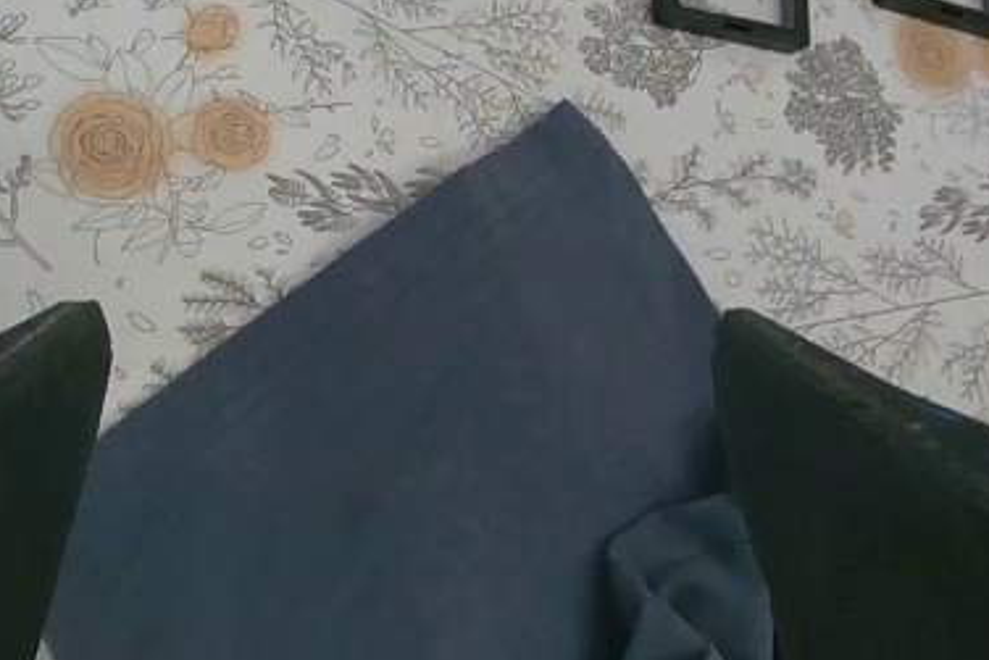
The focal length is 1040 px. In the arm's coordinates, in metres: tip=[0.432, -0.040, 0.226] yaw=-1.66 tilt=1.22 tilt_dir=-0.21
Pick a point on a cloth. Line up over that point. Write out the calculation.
Cloth: pixel (411, 566)
Going straight down, the gripper lands at: (228, 454)
Error right in the image ≈ 0.061 m
Error up in the image ≈ -0.034 m
Image right, in the arm's axes = (cos(yaw), sin(yaw)) = (cos(-1.66), sin(-1.66)) = (-0.089, -0.996)
Image up, in the arm's axes = (-sin(yaw), cos(yaw)) = (0.996, -0.089)
Move = error right × image right + error up × image up = 0.061 × (-0.089, -0.996) + (-0.034) × (0.996, -0.089) = (-0.039, -0.058) m
Target = tip + move = (0.432, -0.040) + (-0.039, -0.058) = (0.393, -0.098) m
Length of the move = √((-0.039)² + (-0.058)²) = 0.070 m
Lined up before moving (within 0.02 m)? 0.070 ≥ 0.02, so no
